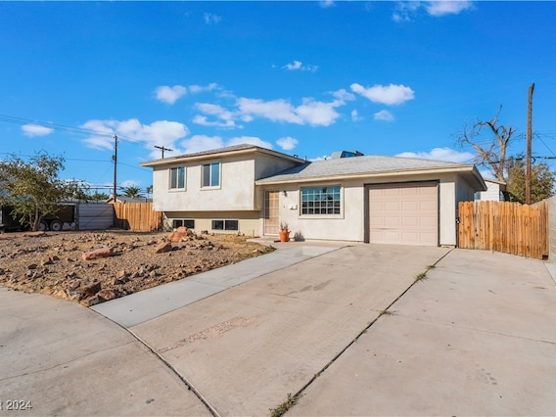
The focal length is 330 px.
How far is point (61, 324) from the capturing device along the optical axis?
5.07 meters

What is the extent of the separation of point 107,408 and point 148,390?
357 millimetres

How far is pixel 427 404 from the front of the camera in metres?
2.63

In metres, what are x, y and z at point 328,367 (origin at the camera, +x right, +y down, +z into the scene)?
(0.51, 1.61, 3.31)

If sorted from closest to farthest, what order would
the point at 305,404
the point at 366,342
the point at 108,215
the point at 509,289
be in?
the point at 305,404 < the point at 366,342 < the point at 509,289 < the point at 108,215

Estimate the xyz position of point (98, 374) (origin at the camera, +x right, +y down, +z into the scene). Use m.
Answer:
(-1.88, 1.74, 3.51)

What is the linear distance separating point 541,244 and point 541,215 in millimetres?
836

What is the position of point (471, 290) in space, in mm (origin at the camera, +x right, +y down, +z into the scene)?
(3512, 1485, 5836)

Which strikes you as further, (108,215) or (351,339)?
(108,215)

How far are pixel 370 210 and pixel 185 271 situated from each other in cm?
732

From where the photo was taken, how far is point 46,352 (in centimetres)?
411

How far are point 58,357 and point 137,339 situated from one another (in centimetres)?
86

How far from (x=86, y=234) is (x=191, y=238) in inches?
282

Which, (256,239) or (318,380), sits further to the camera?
(256,239)

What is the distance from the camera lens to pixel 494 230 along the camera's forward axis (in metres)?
10.2

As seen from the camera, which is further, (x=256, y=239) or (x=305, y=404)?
(x=256, y=239)

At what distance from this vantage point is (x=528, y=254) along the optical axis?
31.5 ft

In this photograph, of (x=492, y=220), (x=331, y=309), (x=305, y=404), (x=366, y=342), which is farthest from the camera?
(x=492, y=220)

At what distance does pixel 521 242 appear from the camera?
32.1 feet

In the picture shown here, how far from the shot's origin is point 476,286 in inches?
240

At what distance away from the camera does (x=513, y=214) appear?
994cm

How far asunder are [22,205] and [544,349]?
22.0 m

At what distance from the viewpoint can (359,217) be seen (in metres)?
12.3
